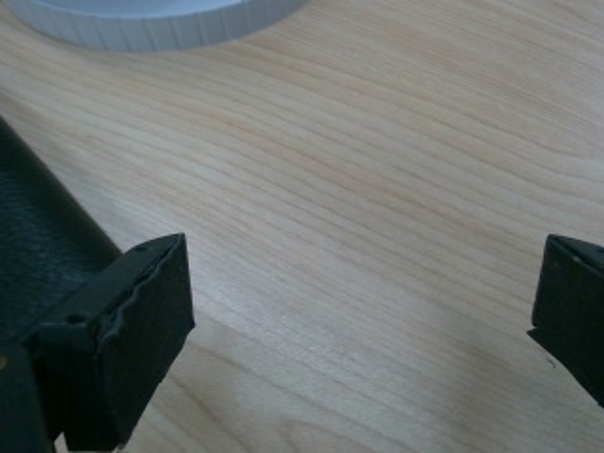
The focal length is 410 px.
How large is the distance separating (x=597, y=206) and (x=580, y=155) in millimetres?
22

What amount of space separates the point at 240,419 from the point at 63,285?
0.052 m

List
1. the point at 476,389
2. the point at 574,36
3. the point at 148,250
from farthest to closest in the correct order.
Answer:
the point at 574,36 → the point at 476,389 → the point at 148,250

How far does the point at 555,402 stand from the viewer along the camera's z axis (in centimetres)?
10.3

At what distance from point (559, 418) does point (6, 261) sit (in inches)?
5.40

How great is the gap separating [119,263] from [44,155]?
0.093 metres

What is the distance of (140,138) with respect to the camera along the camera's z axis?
0.492ft

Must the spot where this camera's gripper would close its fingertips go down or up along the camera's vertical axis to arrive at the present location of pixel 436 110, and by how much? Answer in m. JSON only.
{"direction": "up", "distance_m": 0.051}

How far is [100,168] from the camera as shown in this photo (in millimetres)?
143

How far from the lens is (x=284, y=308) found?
0.385ft

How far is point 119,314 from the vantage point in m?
0.065

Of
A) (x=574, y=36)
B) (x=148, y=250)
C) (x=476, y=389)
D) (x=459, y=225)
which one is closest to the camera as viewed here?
(x=148, y=250)

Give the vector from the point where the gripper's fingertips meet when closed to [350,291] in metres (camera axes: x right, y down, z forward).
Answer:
(-0.001, 0.013, 0.008)

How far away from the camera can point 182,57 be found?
17.2 centimetres

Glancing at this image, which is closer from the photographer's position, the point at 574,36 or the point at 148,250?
the point at 148,250

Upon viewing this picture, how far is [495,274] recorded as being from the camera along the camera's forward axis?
0.400 feet

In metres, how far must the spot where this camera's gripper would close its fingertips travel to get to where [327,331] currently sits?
0.024

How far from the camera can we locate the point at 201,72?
0.167 metres

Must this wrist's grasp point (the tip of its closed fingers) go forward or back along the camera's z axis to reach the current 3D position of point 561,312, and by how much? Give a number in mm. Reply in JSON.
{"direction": "back", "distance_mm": 30}

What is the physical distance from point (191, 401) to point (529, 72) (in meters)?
0.176

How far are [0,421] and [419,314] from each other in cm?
9.5

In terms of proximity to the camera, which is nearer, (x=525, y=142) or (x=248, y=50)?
(x=525, y=142)

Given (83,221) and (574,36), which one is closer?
(83,221)

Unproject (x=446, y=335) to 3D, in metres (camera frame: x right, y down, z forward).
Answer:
(0.041, 0.030, 0.113)

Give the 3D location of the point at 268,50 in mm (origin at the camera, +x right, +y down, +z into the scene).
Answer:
(-14, -75, 174)

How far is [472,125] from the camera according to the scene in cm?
15.2

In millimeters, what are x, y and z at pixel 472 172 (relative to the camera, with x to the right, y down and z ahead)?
(60, -19, 141)
